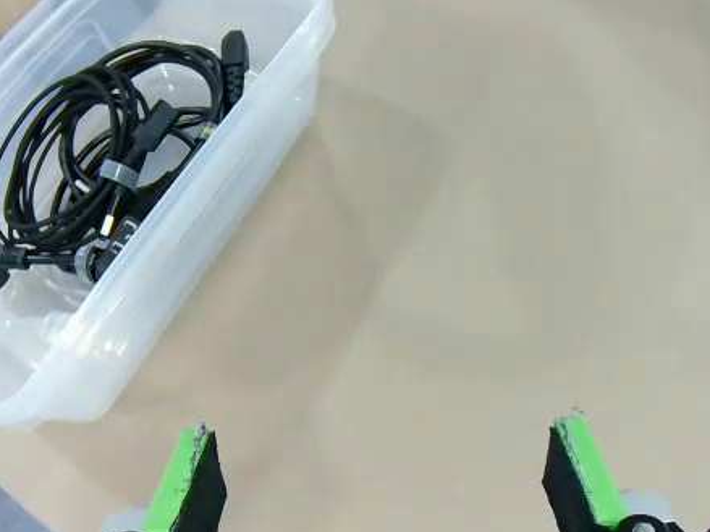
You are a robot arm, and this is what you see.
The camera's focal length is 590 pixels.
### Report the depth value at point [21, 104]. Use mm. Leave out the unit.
376

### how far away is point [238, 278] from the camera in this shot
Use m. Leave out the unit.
0.389

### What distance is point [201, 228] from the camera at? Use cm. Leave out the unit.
34.6

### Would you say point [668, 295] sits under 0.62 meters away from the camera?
yes

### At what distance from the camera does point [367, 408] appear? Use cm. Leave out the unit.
35.3

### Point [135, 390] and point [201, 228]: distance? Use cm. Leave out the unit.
11.6

